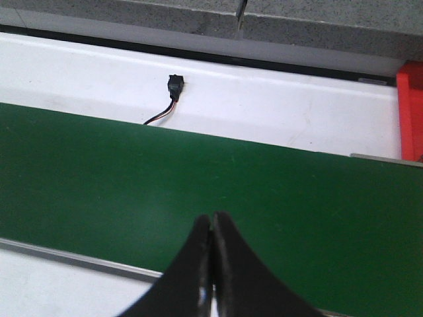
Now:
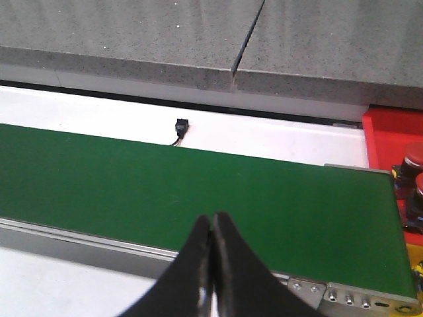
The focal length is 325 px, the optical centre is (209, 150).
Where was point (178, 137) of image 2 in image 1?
[172, 100]
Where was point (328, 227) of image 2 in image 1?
[351, 244]
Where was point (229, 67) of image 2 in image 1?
[233, 9]
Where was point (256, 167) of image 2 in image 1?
[266, 158]
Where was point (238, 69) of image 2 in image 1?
[246, 13]
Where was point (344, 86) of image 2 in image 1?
[381, 37]
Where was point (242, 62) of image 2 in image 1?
[251, 2]
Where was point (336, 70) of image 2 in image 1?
[372, 15]
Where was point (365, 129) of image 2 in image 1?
[400, 91]
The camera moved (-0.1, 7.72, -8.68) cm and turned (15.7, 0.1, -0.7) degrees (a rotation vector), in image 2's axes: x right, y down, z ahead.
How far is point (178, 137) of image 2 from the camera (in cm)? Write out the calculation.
In image 1: (172, 100)
Lens distortion: small
Without the rotation = (172, 100) rotated by (-15.7, -0.1, 0.7) degrees = (172, 189)
Disparity in y = 189 - 137 = 52 px
Pixels from centre = 189 - 150 = 39 px
Depth = (focal length * move down - pixels from centre * move ahead) / disparity = (325 * 7.72 - 39 * (-8.68)) / 52 = (2509 - (-338.52)) / 52 = 2847.52 / 52 = 54.8 cm
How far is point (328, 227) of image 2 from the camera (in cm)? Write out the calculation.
In image 1: (351, 244)
Lens distortion: small
Without the rotation = (351, 244) rotated by (-15.7, -0.1, 0.7) degrees = (367, 354)
Disparity in y = 354 - 227 = 127 px
Pixels from centre = 354 - 150 = 204 px
Depth = (focal length * move down - pixels from centre * move ahead) / disparity = (325 * 7.72 - 204 * (-8.68)) / 127 = (2509 - (-1770.72)) / 127 = 4279.72 / 127 = 33.7 cm
